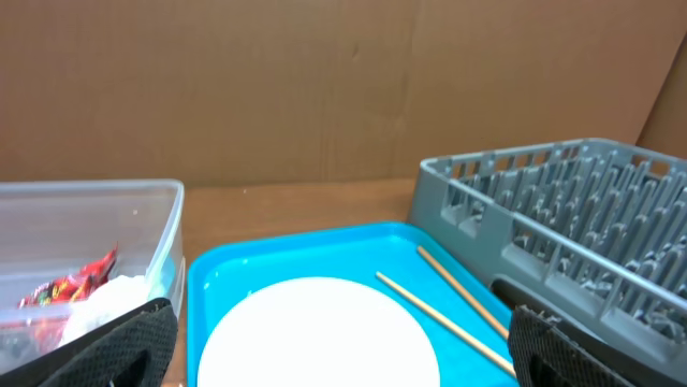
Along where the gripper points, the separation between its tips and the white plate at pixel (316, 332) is 6 inches.
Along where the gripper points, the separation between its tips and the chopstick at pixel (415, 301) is 8 inches.
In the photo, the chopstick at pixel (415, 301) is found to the right of the gripper.
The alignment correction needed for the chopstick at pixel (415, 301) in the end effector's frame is 3 inches right and 8 inches down.
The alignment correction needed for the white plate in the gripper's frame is 1 inch left and 7 inches down.
